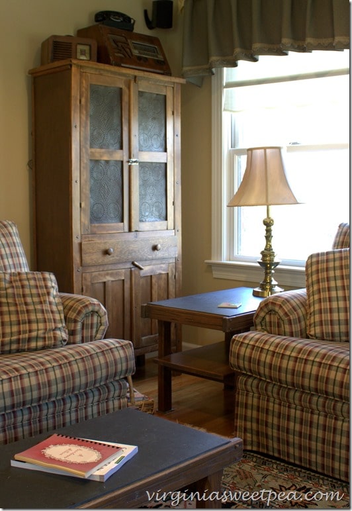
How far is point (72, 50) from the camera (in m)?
3.72
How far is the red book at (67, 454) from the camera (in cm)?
173.7
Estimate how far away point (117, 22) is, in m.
4.02
